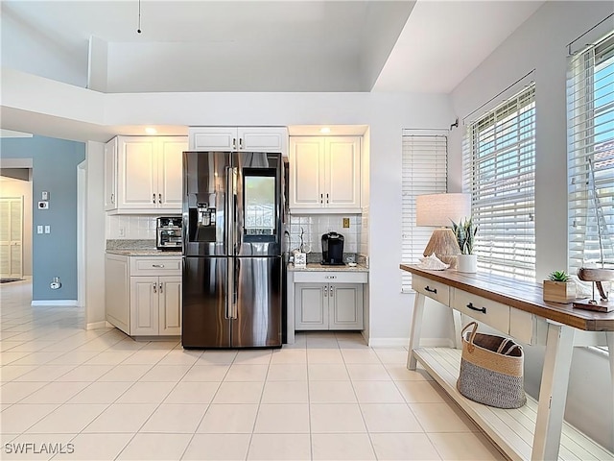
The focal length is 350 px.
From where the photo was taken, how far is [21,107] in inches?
121

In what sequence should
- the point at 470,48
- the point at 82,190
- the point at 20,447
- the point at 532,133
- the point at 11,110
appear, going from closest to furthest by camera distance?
the point at 20,447, the point at 532,133, the point at 470,48, the point at 11,110, the point at 82,190

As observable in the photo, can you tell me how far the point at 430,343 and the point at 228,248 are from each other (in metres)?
2.16

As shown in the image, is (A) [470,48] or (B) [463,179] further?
(B) [463,179]

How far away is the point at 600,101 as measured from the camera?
1728mm

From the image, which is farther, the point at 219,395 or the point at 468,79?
the point at 468,79

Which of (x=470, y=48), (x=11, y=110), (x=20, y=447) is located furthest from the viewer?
(x=11, y=110)

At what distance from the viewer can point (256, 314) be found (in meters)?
3.27

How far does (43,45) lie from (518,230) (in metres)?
5.34

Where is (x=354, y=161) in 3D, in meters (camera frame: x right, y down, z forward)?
(0.50, -0.72, 3.72)

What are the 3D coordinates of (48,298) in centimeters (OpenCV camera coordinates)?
(-386, 101, 527)

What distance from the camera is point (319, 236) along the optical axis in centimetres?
405

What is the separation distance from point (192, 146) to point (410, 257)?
242 cm

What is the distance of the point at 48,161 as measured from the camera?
5.39 metres

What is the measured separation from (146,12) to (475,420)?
4427 millimetres

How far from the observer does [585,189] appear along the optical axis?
5.88ft

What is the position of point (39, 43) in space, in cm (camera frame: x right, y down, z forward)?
(-313, -218, 413)

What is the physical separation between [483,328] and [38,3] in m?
5.12

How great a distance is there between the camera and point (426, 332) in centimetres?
346

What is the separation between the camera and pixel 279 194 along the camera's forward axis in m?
3.29

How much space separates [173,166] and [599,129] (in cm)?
357

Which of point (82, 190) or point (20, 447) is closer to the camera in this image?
point (20, 447)

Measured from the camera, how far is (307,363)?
2.99 meters
